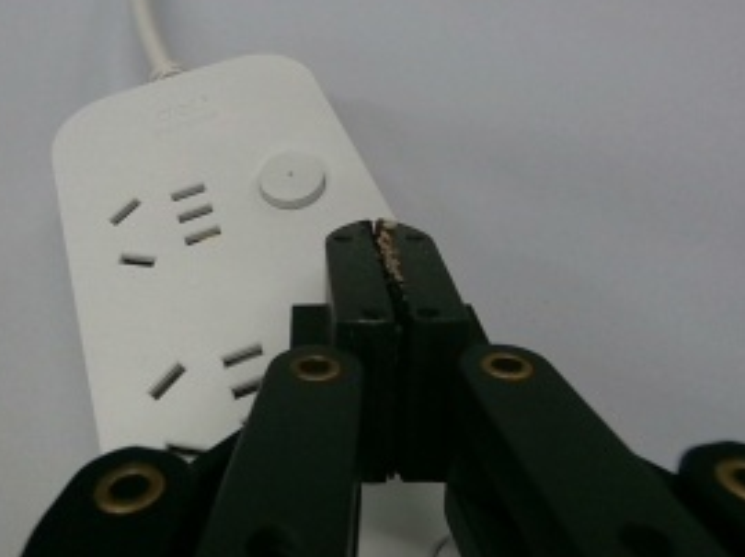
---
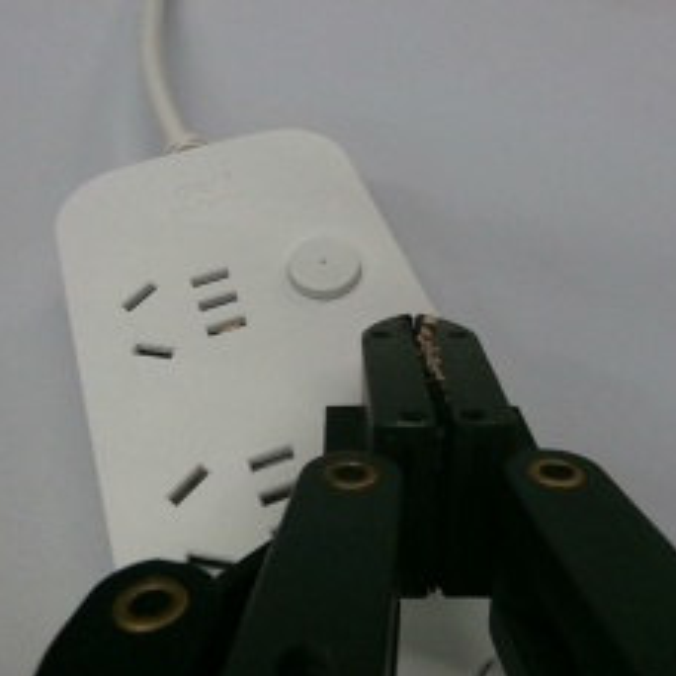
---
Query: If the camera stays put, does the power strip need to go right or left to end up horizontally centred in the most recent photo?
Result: right
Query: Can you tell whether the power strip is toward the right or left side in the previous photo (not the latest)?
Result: left
